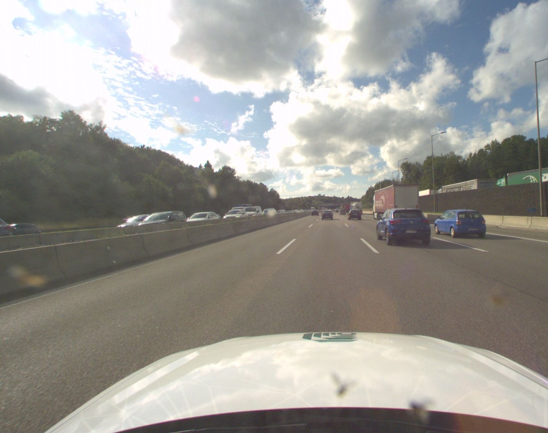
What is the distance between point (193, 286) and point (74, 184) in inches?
2719

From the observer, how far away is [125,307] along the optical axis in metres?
5.89

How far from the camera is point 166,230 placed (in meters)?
15.2

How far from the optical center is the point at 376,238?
54.5 ft

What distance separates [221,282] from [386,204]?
3261 cm

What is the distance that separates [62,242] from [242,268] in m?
5.19

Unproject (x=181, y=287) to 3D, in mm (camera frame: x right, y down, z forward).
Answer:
(-1801, 1416, 7156)

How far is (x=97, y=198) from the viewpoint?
73715mm

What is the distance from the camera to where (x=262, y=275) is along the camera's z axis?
7986 mm

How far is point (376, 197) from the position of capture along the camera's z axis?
44.6 m

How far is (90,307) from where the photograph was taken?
5.96 m

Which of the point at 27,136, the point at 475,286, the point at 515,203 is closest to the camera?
the point at 475,286

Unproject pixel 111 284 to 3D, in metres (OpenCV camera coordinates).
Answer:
(-3.36, 1.42, 7.72)

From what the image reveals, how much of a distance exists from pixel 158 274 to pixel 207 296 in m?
2.92

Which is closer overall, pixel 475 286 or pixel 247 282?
pixel 475 286

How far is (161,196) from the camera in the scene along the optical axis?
71095 mm

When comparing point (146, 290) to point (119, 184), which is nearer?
point (146, 290)

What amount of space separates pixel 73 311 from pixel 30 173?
192 feet

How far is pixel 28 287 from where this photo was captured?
297 inches

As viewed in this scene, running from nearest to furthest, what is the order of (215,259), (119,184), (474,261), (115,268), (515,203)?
(474,261) < (115,268) < (215,259) < (515,203) < (119,184)

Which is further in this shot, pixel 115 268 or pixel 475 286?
pixel 115 268

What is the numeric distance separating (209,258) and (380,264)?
18.6 feet

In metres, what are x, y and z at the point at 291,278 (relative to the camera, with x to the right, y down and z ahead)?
(0.44, 1.36, 7.44)
